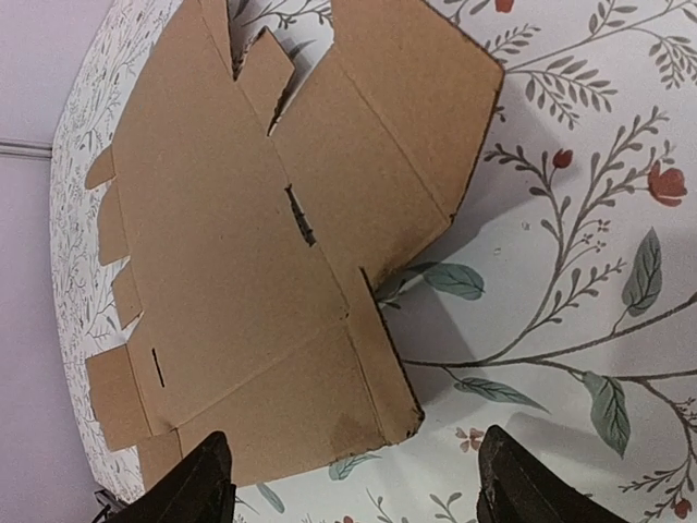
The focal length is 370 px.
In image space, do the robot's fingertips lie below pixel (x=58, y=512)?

No.

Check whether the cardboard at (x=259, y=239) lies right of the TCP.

No.

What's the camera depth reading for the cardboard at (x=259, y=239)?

16.5 cm.

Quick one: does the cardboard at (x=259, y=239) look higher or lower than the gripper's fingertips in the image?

Higher.

